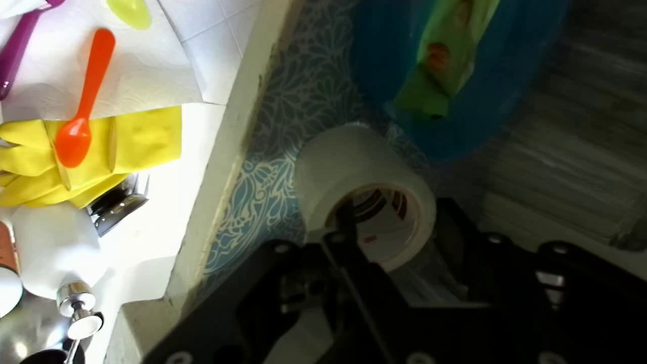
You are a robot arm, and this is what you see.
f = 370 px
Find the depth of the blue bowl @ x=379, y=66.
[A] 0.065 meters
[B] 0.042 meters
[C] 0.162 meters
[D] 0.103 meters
C
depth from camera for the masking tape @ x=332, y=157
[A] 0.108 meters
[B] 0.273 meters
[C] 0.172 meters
C
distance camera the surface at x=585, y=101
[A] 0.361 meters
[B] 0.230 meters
B
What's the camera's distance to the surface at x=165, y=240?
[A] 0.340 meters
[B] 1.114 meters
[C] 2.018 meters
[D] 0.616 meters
D
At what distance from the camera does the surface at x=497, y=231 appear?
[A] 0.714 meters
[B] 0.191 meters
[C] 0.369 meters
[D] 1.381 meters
C
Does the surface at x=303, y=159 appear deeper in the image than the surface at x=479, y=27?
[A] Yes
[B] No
A
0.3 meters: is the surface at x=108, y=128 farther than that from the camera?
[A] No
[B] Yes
B
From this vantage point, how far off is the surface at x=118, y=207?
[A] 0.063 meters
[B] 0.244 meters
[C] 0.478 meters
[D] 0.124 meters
C
